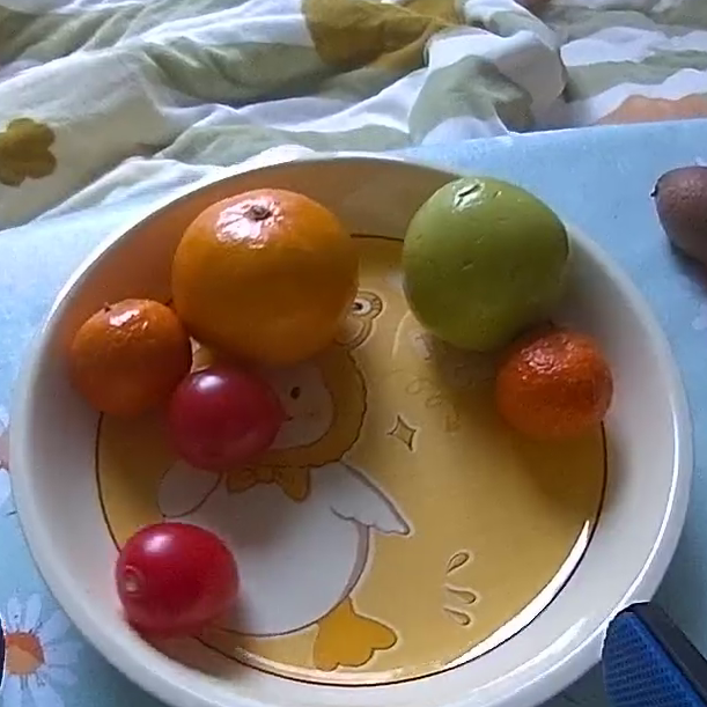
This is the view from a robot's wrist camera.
width (the tomato at (177,576)) = 1.2 inches
the bowl at (647,432) camera distance = 7.7 inches
measured depth of the tomato at (177,576) = 6.6 inches
